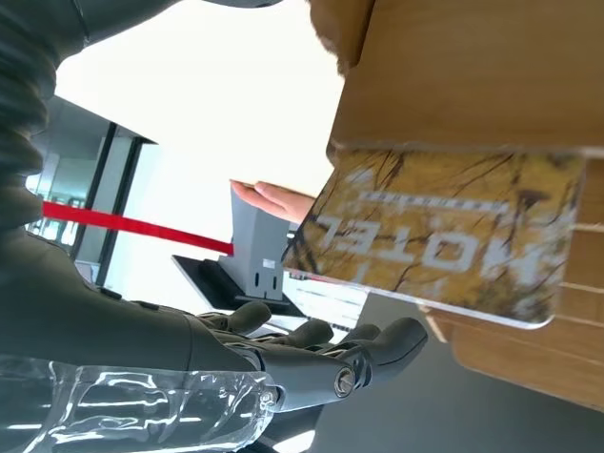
physical length of the gold-printed room key card at column 435, row 228 ... 0.056 m
